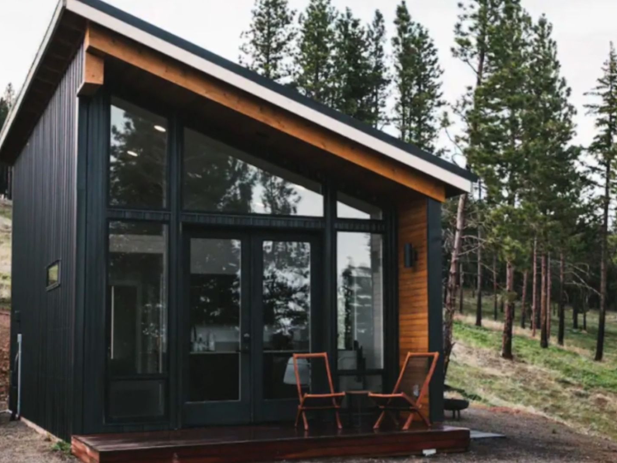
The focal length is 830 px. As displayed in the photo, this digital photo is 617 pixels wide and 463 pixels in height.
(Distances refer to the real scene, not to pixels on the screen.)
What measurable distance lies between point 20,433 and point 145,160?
11.9 ft

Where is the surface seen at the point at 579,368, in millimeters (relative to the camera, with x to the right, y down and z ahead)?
(8653, 4359, 26197)

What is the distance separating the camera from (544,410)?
19.2m

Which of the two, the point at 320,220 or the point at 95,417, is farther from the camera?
the point at 320,220

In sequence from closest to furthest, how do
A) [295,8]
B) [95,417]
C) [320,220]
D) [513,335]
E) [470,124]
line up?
1. [95,417]
2. [320,220]
3. [470,124]
4. [295,8]
5. [513,335]

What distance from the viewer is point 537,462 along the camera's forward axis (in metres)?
7.30

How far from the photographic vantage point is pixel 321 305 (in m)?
8.84

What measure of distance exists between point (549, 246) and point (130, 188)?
2228 cm

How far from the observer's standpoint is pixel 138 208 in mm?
8047

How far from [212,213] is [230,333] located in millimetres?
1231

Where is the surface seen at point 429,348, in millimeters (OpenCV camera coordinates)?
(1242, 1203, 8465)

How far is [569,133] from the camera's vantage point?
92.0 feet

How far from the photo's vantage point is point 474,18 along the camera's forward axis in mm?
19015

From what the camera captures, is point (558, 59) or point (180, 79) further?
point (558, 59)

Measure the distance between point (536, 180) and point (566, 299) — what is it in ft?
66.1

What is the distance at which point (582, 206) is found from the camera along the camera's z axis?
99.1 feet

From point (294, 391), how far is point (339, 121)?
282 cm

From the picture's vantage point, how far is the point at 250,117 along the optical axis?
815 cm

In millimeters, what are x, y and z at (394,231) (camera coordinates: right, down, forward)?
(956, -2, 9193)

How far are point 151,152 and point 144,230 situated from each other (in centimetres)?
78

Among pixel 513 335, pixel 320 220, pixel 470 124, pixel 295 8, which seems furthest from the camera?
pixel 513 335

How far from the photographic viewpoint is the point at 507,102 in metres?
18.4

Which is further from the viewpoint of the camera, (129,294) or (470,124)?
(470,124)
